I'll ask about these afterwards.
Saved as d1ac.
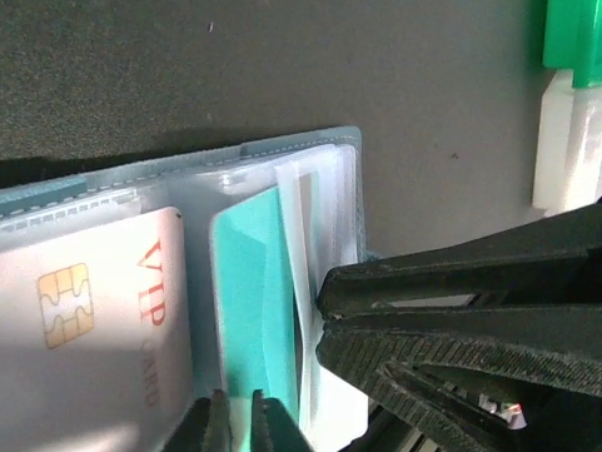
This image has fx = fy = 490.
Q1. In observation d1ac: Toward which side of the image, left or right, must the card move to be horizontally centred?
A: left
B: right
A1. B

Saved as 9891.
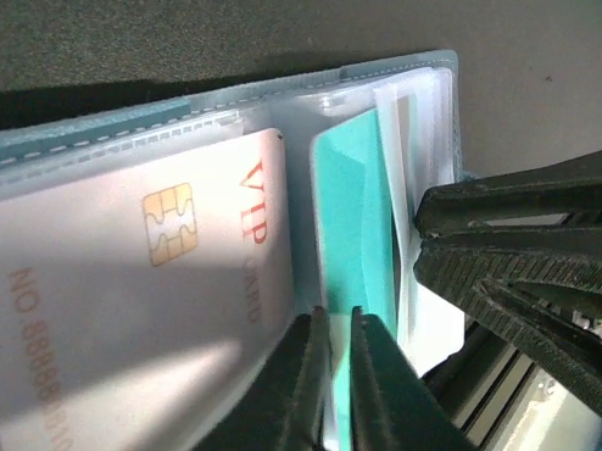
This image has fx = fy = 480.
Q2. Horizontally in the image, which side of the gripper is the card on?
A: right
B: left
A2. B

